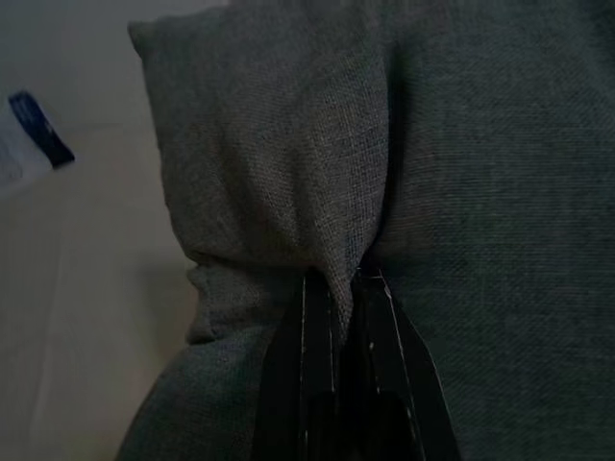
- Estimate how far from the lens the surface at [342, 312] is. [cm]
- 8.1 centimeters.
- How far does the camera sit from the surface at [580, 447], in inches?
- 3.0 inches.
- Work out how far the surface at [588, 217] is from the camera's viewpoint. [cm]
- 8.9 centimeters.
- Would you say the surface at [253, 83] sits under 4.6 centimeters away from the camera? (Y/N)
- N.
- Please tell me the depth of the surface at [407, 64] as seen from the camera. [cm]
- 10.0 centimeters.
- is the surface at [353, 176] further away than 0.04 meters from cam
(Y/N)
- Y.
